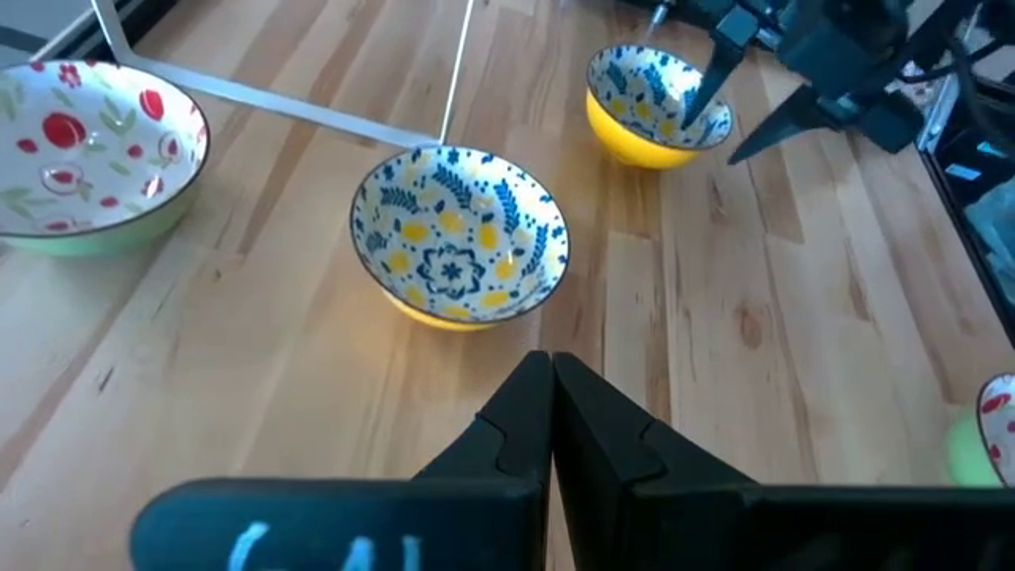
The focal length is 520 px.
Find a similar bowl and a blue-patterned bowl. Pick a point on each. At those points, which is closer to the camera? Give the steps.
Similar bowl: pixel (643, 81), depth ~ 44.0 cm
Blue-patterned bowl: pixel (455, 224), depth ~ 33.0 cm
Depths: 33.0 < 44.0
Closer to the camera: blue-patterned bowl
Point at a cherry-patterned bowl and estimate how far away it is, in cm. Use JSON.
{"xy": [103, 127], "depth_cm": 29.1}
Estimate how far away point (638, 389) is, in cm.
31.6
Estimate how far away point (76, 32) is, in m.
0.34
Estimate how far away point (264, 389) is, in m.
0.26
